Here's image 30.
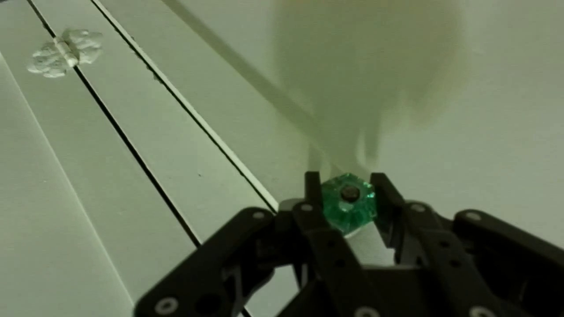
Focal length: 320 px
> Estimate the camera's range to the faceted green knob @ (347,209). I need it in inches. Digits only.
5.9
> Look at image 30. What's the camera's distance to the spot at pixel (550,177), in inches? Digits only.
7.9
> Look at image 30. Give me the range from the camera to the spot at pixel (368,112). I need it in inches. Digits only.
9.4
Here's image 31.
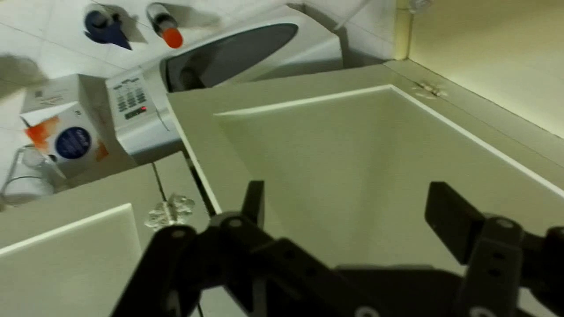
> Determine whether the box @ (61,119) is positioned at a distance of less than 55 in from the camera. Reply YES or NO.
YES
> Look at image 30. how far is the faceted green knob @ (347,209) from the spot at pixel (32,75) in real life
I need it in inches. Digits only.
11.1
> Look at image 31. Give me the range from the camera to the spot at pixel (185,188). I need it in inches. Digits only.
18.0
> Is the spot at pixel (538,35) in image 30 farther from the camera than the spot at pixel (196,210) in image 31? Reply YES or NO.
NO
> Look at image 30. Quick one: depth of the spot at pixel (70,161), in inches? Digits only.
8.9
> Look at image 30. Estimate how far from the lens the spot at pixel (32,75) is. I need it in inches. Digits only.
10.6
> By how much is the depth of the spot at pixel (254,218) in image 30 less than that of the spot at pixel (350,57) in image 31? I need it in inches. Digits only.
24.5
